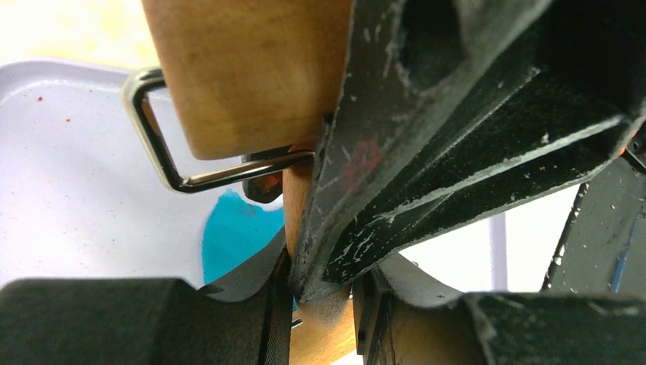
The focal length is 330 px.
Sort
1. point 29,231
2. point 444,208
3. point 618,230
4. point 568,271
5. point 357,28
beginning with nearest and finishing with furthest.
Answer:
point 357,28 → point 444,208 → point 29,231 → point 568,271 → point 618,230

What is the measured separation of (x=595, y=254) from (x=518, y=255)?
0.084 meters

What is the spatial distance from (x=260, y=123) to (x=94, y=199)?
0.502 ft

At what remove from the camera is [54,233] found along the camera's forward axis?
0.155m

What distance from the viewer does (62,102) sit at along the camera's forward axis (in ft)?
0.532

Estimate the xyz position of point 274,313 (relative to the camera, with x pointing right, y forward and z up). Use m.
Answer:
(-0.011, 0.066, -0.026)

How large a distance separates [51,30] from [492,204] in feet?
0.705

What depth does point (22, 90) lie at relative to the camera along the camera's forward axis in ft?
0.517

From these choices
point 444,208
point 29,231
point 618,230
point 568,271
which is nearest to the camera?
point 444,208

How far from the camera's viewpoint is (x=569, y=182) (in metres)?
0.067

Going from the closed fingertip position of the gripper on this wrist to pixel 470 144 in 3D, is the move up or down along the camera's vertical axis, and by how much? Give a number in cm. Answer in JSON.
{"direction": "up", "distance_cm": 2.6}

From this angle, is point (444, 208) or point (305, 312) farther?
point (305, 312)

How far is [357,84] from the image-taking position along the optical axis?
4.5cm

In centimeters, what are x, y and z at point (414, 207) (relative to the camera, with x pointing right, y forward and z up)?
(1.7, 6.6, -0.5)

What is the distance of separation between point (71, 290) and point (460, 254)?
23.4cm

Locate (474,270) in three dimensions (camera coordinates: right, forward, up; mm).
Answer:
(104, 233, -62)

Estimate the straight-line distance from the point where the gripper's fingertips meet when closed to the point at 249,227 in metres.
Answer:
0.056

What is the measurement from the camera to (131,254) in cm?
16.4

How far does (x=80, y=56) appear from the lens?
167 millimetres

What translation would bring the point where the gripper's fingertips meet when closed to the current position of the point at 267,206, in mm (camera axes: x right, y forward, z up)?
(-34, 38, 6)

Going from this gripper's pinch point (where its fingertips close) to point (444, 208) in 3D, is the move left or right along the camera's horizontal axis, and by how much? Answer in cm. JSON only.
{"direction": "right", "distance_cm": 2.5}

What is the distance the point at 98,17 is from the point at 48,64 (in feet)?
0.116

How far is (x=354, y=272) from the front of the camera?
8.2 cm

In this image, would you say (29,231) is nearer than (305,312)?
No

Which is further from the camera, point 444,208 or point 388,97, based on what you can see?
point 444,208

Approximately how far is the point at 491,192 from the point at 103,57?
7.69 inches

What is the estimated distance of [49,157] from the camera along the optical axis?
15.8 cm
